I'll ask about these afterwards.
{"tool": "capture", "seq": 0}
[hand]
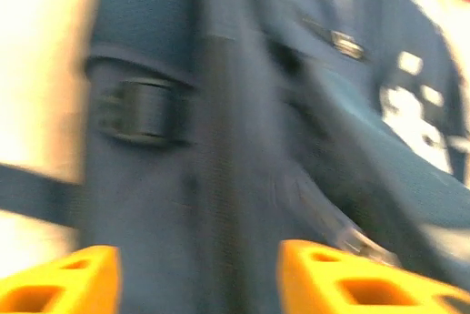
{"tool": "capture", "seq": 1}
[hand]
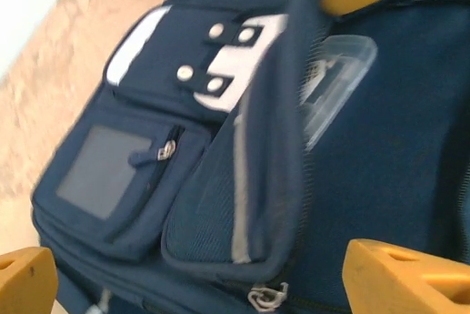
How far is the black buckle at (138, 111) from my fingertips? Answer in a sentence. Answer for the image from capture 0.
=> It's 10.8 cm.
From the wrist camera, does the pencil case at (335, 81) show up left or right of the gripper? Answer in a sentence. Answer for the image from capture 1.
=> Pretty sure it's right.
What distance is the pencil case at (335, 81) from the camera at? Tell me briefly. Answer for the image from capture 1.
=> Estimated at 23.7 cm.
